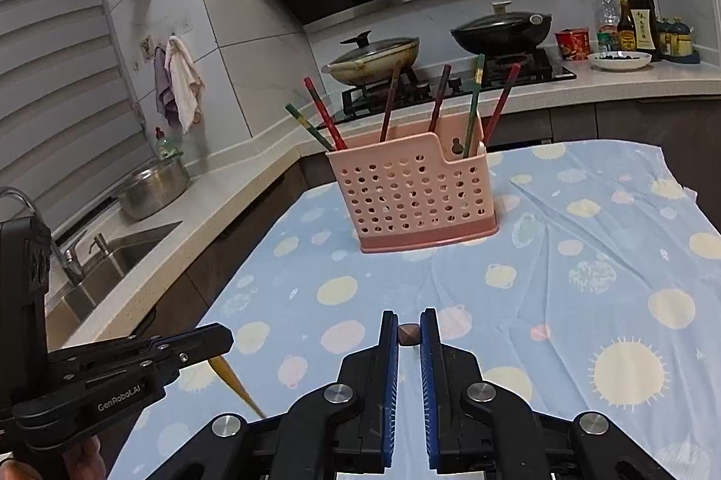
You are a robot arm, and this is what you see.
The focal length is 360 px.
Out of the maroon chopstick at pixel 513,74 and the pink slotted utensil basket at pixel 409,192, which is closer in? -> the maroon chopstick
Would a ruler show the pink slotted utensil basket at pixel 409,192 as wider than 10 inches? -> no
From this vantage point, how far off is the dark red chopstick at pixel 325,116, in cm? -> about 44.4 centimetres
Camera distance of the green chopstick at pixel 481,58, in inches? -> about 15.7 inches
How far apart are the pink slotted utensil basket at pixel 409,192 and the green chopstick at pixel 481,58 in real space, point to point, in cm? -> about 18.8 centimetres
